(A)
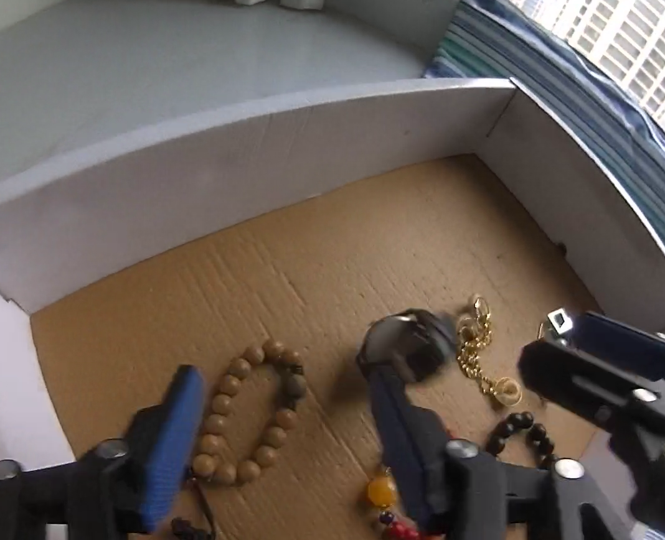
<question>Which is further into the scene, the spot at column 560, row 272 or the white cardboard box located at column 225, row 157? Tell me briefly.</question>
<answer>The spot at column 560, row 272 lies farther out.</answer>
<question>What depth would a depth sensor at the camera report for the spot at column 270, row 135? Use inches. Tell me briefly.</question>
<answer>The depth is 7.9 in.</answer>
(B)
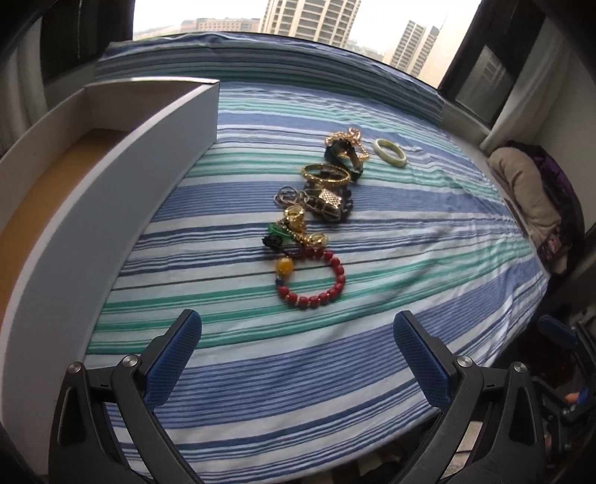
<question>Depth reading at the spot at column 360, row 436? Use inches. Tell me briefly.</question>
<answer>About 5.8 in from the camera.</answer>
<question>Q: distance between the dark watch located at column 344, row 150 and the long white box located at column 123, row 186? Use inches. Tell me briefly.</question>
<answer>It's about 12.7 in.</answer>
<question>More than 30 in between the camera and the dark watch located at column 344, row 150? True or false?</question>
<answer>False.</answer>
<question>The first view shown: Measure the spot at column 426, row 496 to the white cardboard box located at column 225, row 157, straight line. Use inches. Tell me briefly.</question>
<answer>That's roughly 7.2 in.</answer>
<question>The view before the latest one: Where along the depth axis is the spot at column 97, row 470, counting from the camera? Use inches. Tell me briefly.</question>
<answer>2.3 in from the camera.</answer>
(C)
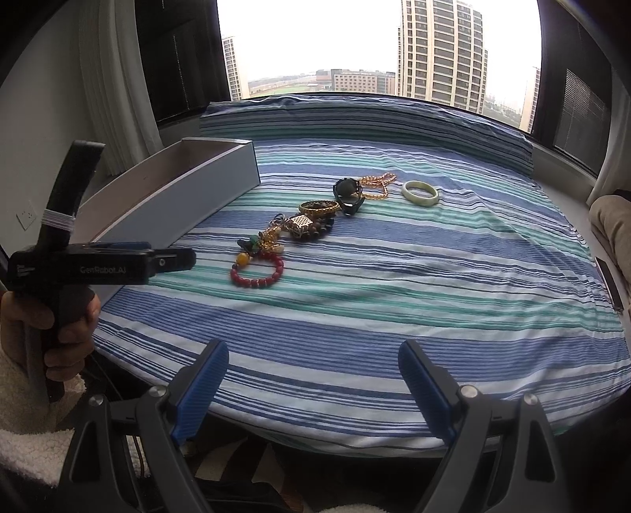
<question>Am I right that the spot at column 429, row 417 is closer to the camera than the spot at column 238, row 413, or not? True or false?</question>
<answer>True.</answer>
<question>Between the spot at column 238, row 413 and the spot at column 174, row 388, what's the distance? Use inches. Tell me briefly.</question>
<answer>My estimate is 6.2 in.</answer>
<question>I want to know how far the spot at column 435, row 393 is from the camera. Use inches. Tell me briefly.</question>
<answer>Depth: 2.9 in.</answer>
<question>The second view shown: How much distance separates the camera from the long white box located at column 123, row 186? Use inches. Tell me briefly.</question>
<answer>It's 6.0 in away.</answer>
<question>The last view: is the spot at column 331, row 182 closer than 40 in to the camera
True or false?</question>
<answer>True.</answer>
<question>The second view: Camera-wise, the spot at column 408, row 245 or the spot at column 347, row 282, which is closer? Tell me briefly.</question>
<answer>Going with the spot at column 347, row 282.</answer>
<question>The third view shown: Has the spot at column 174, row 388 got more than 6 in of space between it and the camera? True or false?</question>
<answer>False.</answer>
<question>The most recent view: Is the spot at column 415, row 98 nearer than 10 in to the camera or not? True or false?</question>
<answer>False.</answer>
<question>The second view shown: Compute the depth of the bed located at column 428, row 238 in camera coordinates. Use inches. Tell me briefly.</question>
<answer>Roughly 11.8 in from the viewpoint.</answer>
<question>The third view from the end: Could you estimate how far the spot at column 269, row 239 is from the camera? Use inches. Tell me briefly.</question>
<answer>Looks like 10.2 in.</answer>
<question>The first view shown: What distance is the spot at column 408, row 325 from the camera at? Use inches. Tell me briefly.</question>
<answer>Roughly 7.9 in.</answer>
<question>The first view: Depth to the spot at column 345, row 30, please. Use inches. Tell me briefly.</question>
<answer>That's 20.7 in.</answer>
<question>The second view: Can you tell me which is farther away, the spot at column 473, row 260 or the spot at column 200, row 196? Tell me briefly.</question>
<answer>The spot at column 473, row 260.</answer>
